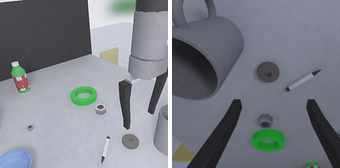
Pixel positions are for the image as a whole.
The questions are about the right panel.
Operator: In which lateral direction, left or right, does the gear sit relative to the gripper?
Robot: Left
Operator: left shift needed to align gripper with the pen?
Robot: No
Operator: How far does the arm still need to advance before the fingertips are even with the mug?
Robot: 62 millimeters
Operator: Fingertips to the roll of tape: how far?
Robot: 272 millimeters
Operator: From the jaws, how far left or right is the mug?
Robot: Left: 123 millimeters
